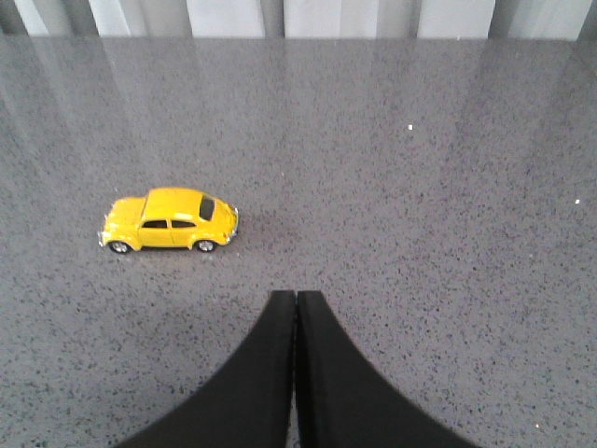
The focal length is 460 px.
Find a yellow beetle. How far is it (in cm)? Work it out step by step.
Position in the image: (177, 217)
Edge pixels: (105, 221), (238, 218)
Span in the image = sqrt((238 - 105)^2 + (221 - 218)^2) = 133 px
Physical span ≈ 10.5 cm
Distance = focal length * physical span / span in the image = 460 * 10.5 / 133 = 36.3 cm
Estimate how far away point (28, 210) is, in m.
0.412
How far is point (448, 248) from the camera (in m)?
0.376
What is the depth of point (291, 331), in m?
0.092
